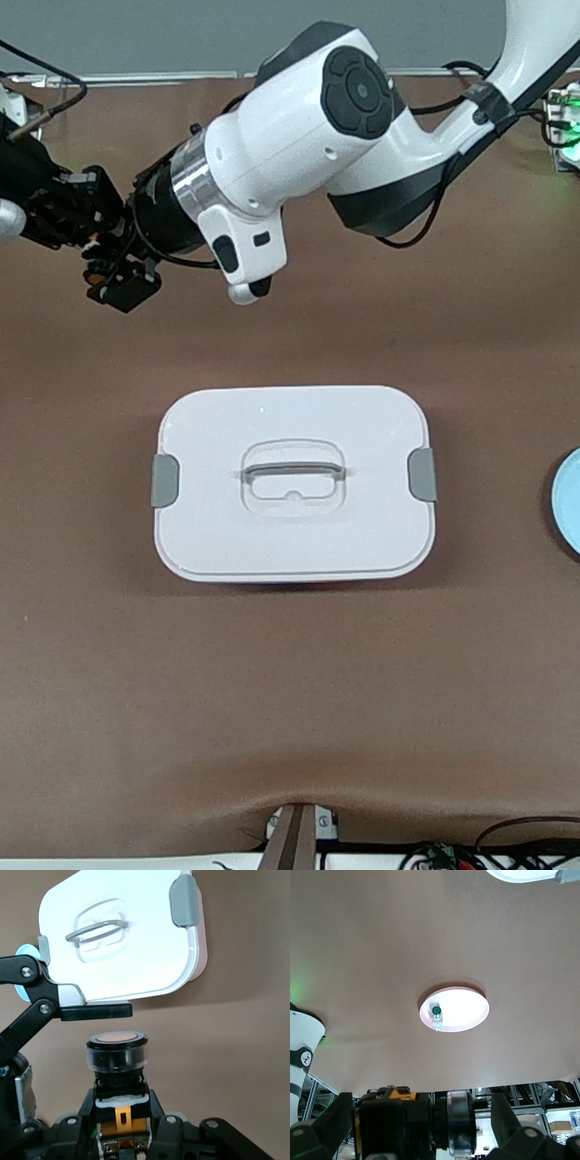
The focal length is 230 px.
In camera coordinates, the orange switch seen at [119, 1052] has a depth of 119 millimeters.
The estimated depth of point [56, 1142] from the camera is 94 millimeters.
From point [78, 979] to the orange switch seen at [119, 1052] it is 348 millimeters.
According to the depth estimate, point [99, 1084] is 122 millimeters from the camera.
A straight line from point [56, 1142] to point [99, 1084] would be 34 millimeters long.
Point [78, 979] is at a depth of 437 millimeters.
